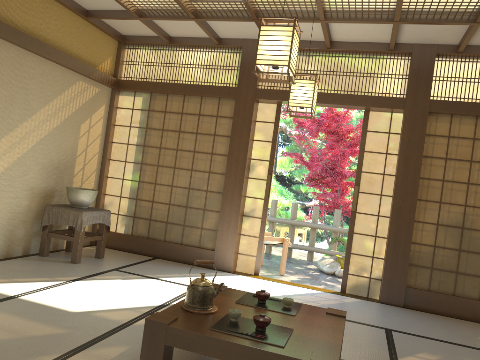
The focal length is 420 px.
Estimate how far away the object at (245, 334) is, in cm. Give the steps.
Opposite edges: (227, 331), (266, 336)
True size ≈ 20.5 cm
Size in pixels = sqrt((266 - 227)^2 + (336 - 331)^2) = 39 px
Depth = focal length * true size / size in pixels = 420 * 20.5 / 39 = 220.8 cm
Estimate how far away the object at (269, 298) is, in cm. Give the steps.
Opposite edges: (252, 295), (282, 300)
True size ≈ 20.9 cm
Size in pixels = sqrt((282 - 252)^2 + (300 - 295)^2) = 30 px
Depth = focal length * true size / size in pixels = 420 * 20.9 / 30 = 292.6 cm
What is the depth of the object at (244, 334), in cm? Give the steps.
Opposite edges: (227, 331), (266, 337)
True size ≈ 20.3 cm
Size in pixels = sqrt((266 - 227)^2 + (337 - 331)^2) = 39 px
Depth = focal length * true size / size in pixels = 420 * 20.3 / 39 = 218.6 cm
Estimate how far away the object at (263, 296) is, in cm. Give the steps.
Opposite edges: (255, 295), (270, 295)
True size ≈ 9.9 cm
Size in pixels = 270 - 255 = 15 px
Depth = focal length * true size / size in pixels = 420 * 9.9 / 15 = 277.2 cm
